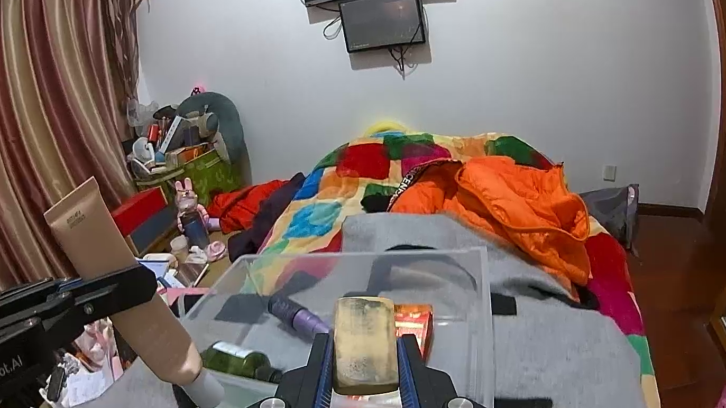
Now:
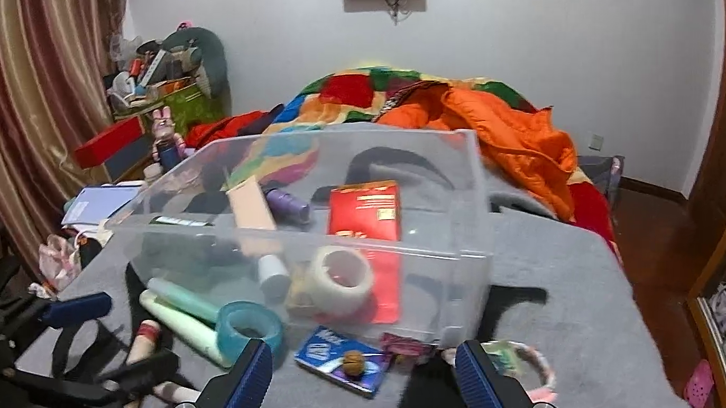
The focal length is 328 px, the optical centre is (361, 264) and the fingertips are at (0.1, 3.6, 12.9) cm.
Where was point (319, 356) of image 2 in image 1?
out of view
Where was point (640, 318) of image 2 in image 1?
[642, 401]
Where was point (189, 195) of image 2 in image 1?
[220, 297]
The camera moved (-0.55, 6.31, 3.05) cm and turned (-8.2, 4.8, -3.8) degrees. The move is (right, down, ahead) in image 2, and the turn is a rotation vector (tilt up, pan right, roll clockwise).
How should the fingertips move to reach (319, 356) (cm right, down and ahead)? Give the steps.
Match in image 1: out of view, so can't triangulate
Depth by eye ≈ 17.7 cm
Right of the camera = (x - centre x) · depth / focal length = (319 - 361) · 17.7 / 328 = -2.3 cm
Down from the camera = (y - centre y) · depth / focal length = (356 - 264) · 17.7 / 328 = 5.0 cm
Offset = (right, down, depth) - fingertips = (-2.3, 5.0, 17.7) - (0.1, 3.6, 12.9) = (-2.4, 1.4, 4.8) cm
Is that point where the fingertips would close? no
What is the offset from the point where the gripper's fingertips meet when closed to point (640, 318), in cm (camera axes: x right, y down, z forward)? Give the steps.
Match in image 1: (642, 401)
Lens distortion: too large to triangulate
Depth by eye ≈ 18.7 cm
Right of the camera ≈ 22.3 cm
Down from the camera ≈ 4.3 cm
Offset = (right, down, depth) - fingertips = (22.3, 4.3, 18.7) - (0.1, 3.6, 12.9) = (22.2, 0.7, 5.8) cm
Is that point where the fingertips would close? no
